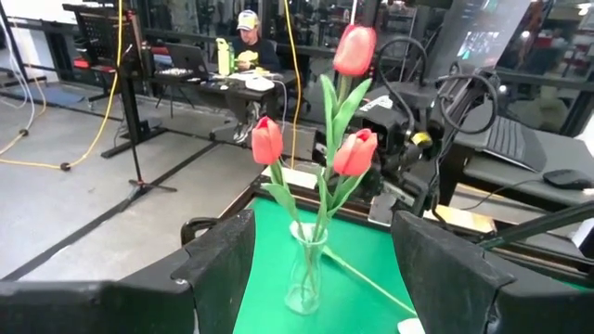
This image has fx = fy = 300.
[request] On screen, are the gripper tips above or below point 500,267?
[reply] Above.
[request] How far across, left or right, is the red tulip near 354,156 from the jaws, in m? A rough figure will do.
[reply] Right: 0.04 metres.
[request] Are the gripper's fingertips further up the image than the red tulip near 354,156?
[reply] No.
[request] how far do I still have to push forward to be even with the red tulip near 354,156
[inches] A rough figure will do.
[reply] 6 inches.
